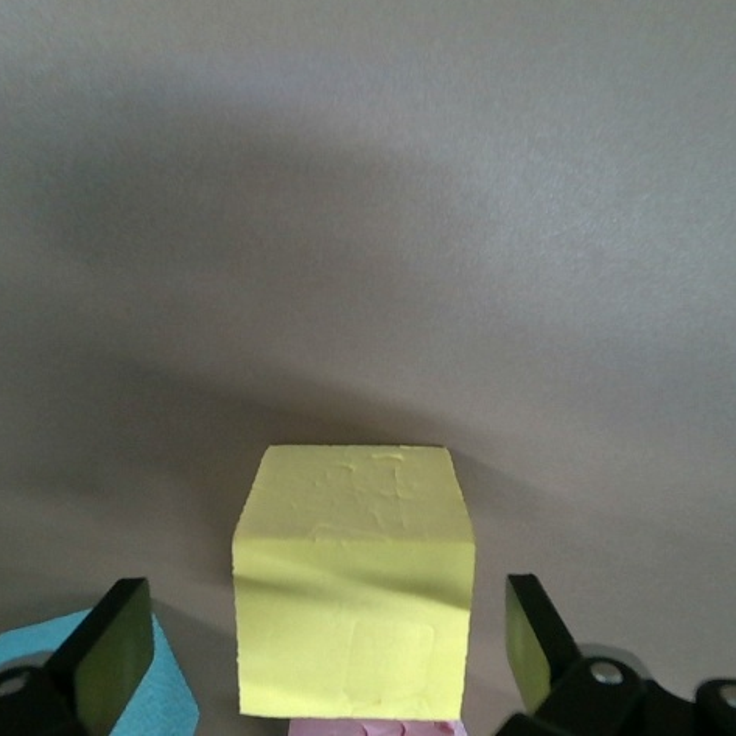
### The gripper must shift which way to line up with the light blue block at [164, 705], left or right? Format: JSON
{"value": "left"}

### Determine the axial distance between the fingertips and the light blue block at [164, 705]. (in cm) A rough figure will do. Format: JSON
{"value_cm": 4}

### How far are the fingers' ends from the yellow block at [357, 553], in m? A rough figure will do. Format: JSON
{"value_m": 0.02}

